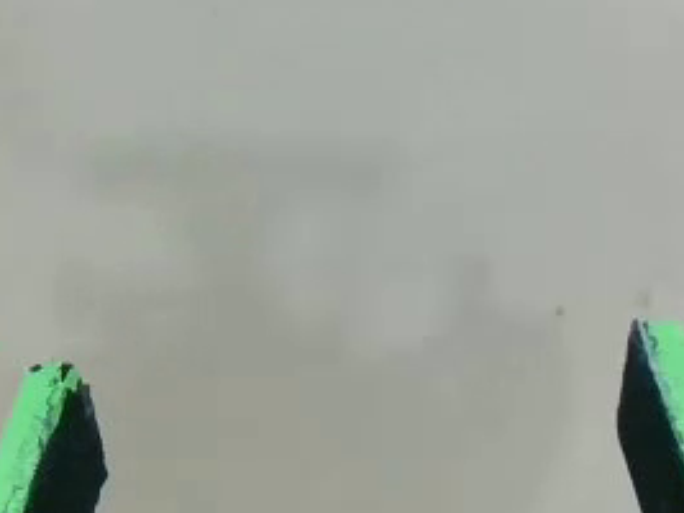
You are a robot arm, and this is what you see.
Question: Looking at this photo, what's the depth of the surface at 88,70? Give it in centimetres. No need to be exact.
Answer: 25 cm

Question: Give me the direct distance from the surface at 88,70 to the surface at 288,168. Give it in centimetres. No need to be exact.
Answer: 6 cm

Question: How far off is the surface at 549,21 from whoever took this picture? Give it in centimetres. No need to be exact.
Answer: 27 cm

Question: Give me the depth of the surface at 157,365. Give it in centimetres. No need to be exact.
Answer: 25 cm

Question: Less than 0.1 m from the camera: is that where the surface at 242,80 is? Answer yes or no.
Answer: no

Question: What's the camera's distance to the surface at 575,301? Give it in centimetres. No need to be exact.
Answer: 28 cm

